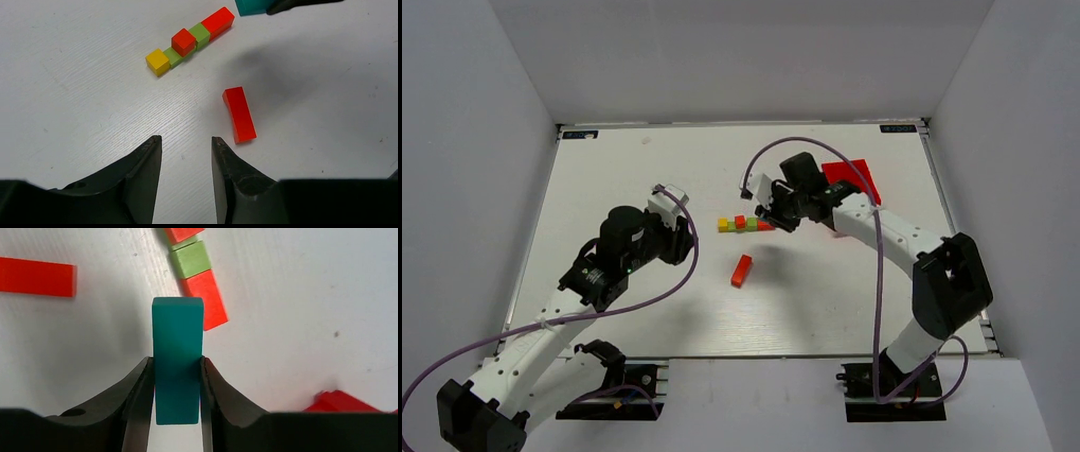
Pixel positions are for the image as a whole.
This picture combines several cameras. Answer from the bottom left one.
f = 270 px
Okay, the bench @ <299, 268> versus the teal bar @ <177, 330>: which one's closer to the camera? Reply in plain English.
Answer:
It's the teal bar.
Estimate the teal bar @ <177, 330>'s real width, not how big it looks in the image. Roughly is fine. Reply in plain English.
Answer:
0.02 m or so.
